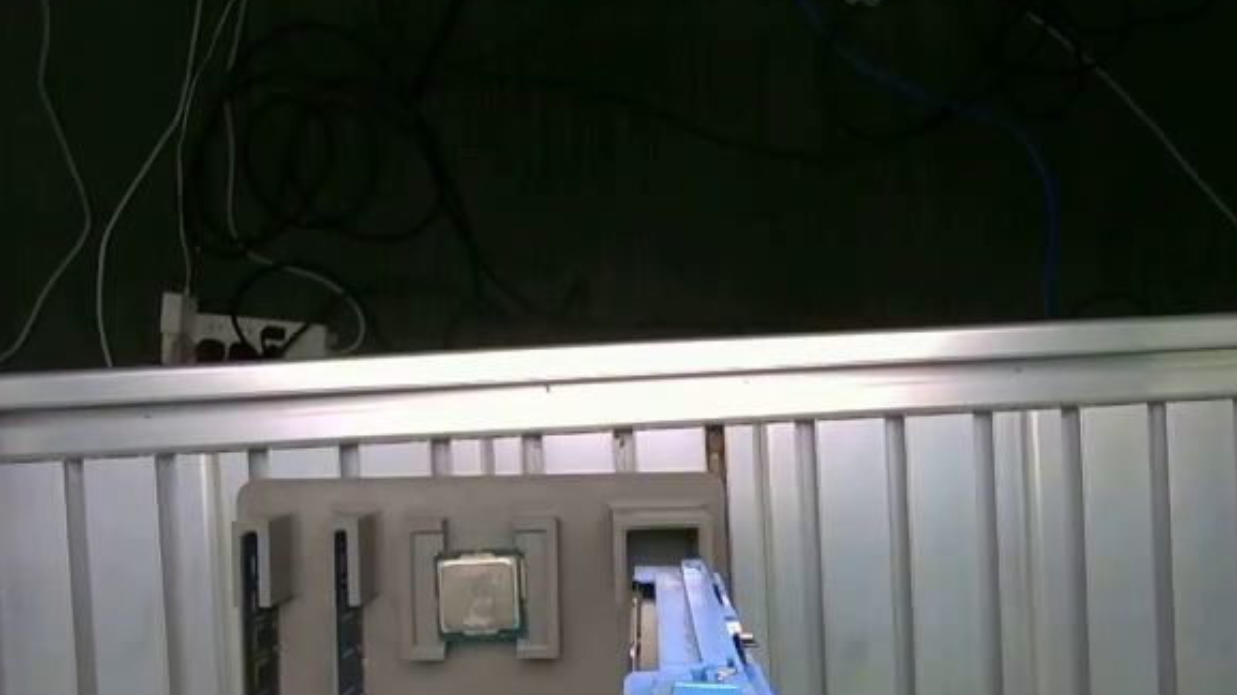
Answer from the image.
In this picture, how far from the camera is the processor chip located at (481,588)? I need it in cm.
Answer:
35.0 centimetres, roughly.
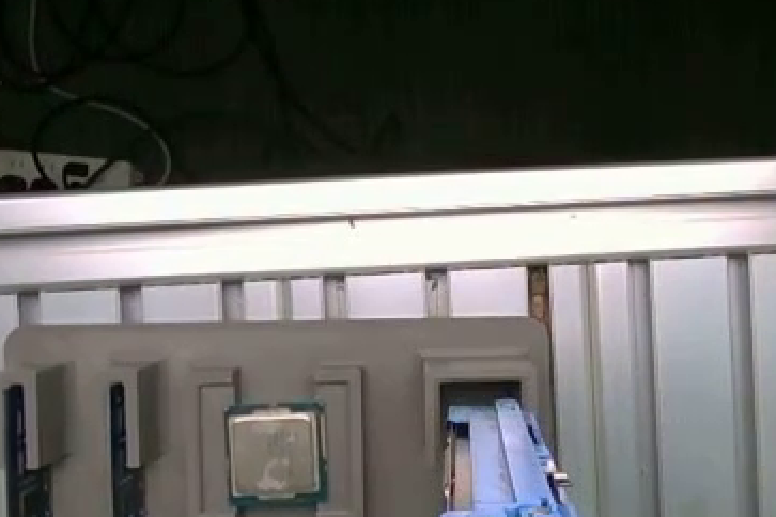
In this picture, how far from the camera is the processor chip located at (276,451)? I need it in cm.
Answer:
31.1 centimetres, roughly.
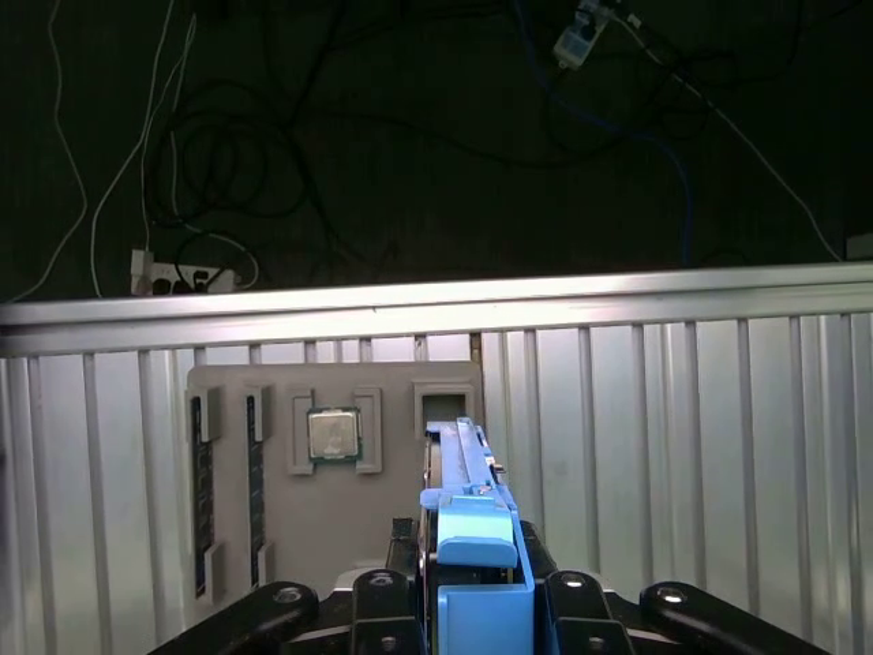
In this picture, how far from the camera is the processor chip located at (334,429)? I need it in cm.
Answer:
37.0 centimetres, roughly.
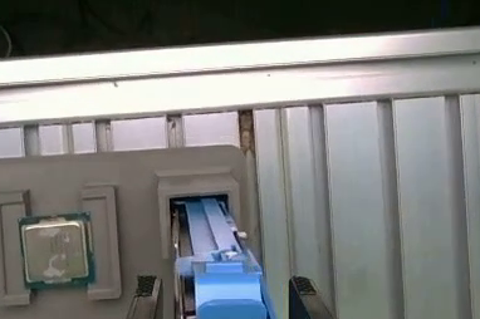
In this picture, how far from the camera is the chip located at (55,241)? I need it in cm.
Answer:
25.4 centimetres, roughly.
